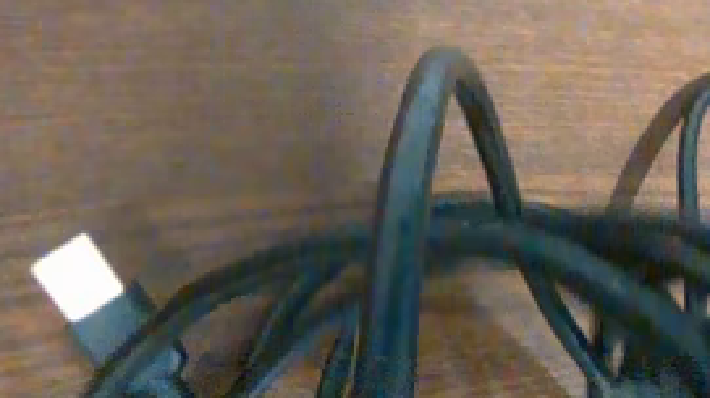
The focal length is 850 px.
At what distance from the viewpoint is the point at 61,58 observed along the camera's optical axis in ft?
0.609

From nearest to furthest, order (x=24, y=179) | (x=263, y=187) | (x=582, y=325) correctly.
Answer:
(x=24, y=179), (x=263, y=187), (x=582, y=325)

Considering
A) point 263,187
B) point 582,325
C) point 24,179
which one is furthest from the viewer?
point 582,325

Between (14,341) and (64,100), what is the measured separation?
5.2cm

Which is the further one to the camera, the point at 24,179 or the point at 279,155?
the point at 279,155

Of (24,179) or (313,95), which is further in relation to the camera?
(313,95)

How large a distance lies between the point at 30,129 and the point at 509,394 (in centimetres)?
12.8

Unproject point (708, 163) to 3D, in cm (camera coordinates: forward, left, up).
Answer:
(27.6, -11.6, 1.1)

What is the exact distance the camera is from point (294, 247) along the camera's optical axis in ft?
0.633

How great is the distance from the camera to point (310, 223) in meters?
0.201

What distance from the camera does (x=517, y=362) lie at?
0.709 feet

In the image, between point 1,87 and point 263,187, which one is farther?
point 263,187

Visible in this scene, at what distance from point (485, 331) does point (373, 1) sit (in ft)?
0.302

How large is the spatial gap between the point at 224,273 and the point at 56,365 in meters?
0.038

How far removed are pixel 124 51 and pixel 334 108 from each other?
52 millimetres

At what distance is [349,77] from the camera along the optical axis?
22.0 centimetres

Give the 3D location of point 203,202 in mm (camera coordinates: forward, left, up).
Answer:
(190, 33, -1)

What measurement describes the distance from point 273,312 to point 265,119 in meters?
0.048

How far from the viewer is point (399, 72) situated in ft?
0.747

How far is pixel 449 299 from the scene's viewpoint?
0.212 m

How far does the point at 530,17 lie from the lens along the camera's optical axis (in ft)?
0.845

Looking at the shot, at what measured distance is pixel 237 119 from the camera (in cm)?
20.1

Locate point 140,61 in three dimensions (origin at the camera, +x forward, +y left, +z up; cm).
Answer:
(19.4, 4.8, 3.0)
